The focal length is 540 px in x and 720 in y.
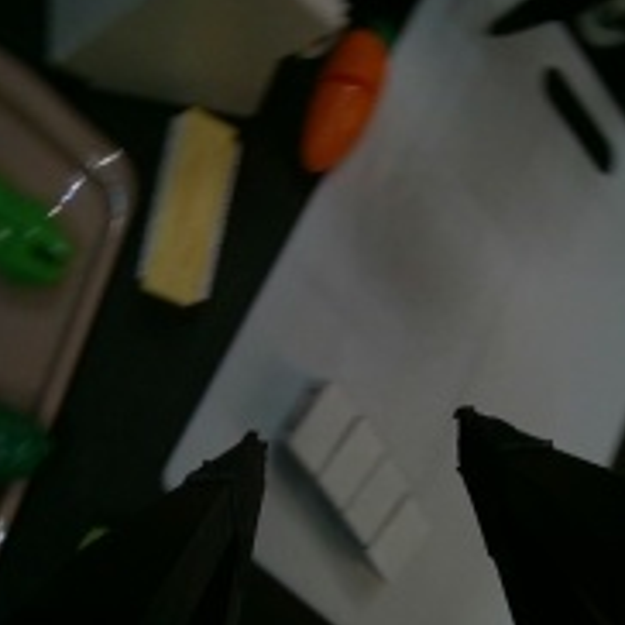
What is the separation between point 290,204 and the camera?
328 millimetres

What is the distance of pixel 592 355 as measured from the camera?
1.305ft

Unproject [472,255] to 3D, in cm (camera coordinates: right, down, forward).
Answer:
(11.0, -2.9, 36.5)

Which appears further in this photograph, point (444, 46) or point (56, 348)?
point (444, 46)

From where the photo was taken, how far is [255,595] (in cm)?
30.7

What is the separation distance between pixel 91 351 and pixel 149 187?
73mm

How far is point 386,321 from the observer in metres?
0.341

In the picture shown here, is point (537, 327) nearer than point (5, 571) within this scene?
No

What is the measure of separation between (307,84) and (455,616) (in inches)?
10.83

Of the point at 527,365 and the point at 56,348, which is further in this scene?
the point at 527,365

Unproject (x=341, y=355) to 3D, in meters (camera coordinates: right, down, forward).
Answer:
(0.018, 0.020, 0.330)

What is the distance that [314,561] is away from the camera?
1.045ft

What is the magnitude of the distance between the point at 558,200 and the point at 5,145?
0.354 metres

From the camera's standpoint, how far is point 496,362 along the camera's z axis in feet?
1.203

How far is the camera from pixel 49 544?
0.904 feet

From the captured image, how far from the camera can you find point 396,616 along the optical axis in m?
0.333

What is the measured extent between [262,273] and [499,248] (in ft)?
0.557

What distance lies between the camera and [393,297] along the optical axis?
1.126ft

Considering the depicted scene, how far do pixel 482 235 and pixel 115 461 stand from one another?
0.256 metres

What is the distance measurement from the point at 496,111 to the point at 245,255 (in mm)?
198

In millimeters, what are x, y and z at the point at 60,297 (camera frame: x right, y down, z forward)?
(-128, -5, 283)
